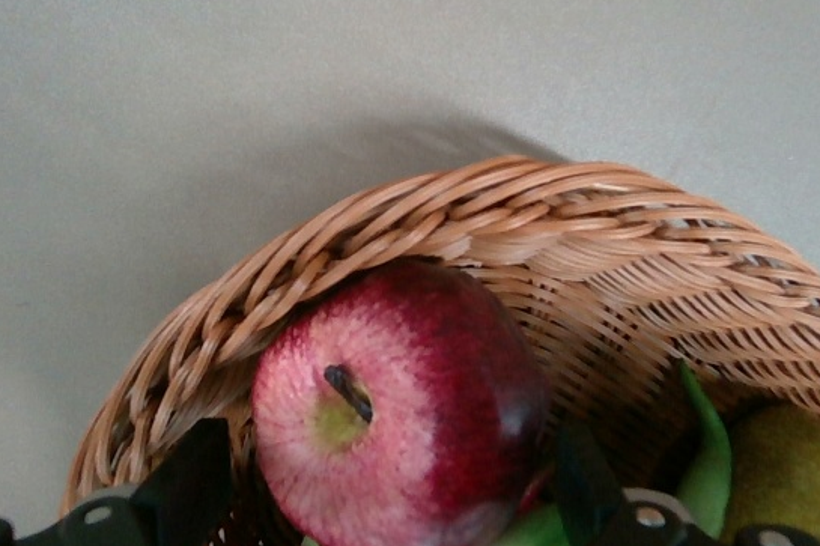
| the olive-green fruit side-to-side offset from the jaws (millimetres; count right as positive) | 136 |
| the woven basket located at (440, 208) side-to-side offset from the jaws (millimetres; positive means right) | 13 |
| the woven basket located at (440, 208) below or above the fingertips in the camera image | above |
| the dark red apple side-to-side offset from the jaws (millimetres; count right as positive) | 3 |
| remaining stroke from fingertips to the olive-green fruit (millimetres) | 30 |
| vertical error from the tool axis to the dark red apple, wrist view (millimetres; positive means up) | 27 |
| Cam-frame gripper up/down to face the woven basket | up |
